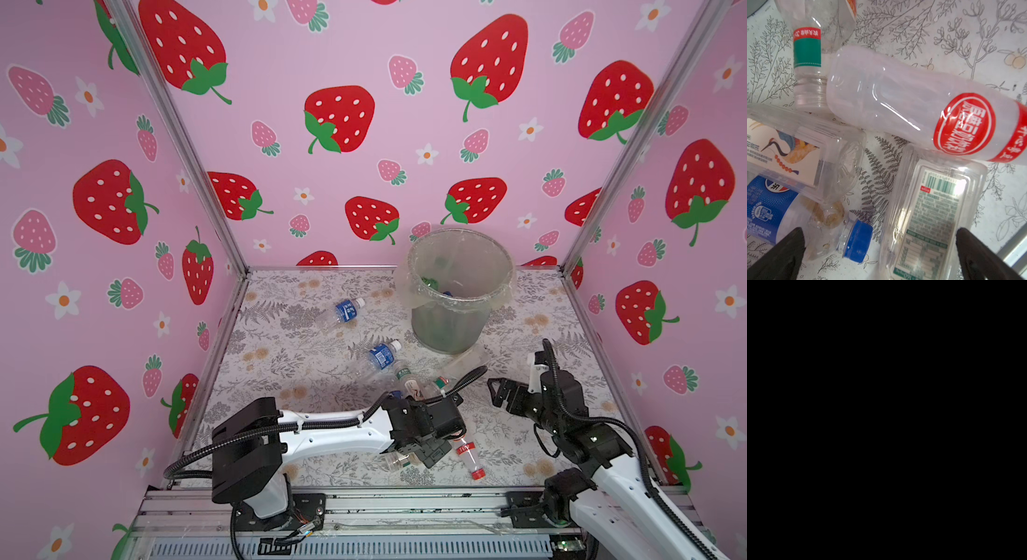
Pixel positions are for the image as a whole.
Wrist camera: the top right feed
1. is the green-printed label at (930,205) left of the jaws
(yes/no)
No.
